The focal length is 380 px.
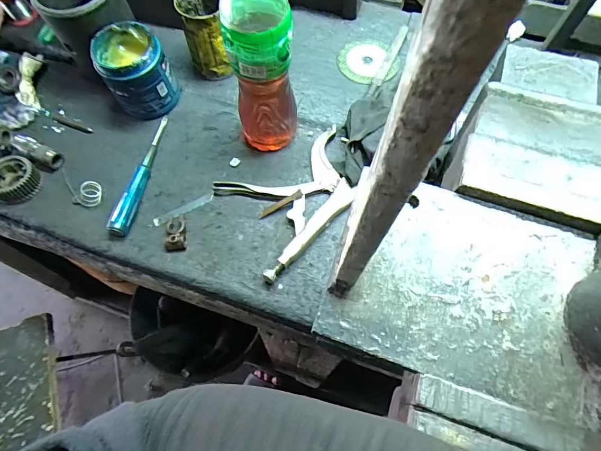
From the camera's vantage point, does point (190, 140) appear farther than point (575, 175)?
Yes

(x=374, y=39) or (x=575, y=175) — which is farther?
(x=374, y=39)

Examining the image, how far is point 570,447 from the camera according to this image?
0.165m

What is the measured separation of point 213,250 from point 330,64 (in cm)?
36.4

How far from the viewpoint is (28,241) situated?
1.907 ft

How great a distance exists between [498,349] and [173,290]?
432mm

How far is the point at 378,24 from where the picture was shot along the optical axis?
65.9cm

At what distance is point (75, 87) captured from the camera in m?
0.677

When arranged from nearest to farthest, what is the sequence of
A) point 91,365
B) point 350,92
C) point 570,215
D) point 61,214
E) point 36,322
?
point 570,215
point 61,214
point 350,92
point 36,322
point 91,365

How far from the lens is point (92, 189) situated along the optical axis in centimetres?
52.4

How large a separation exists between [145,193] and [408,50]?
1.575 feet

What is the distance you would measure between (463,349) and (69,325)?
4.674ft

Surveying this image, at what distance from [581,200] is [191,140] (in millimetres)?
486

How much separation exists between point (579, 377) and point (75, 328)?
1.465 metres

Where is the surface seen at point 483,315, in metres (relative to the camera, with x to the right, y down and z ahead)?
(0.097, 0.048, 0.203)

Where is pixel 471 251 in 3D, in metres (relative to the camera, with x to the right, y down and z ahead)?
(0.097, 0.015, 0.215)

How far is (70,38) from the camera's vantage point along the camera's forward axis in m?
0.537

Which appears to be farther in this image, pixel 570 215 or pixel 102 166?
pixel 102 166

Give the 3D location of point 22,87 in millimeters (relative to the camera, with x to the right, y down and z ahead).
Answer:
(-421, -209, 577)

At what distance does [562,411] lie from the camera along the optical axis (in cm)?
18.6

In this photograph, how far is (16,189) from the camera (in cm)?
53.4

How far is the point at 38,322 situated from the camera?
2.517 feet

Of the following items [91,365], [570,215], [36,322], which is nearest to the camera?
[570,215]
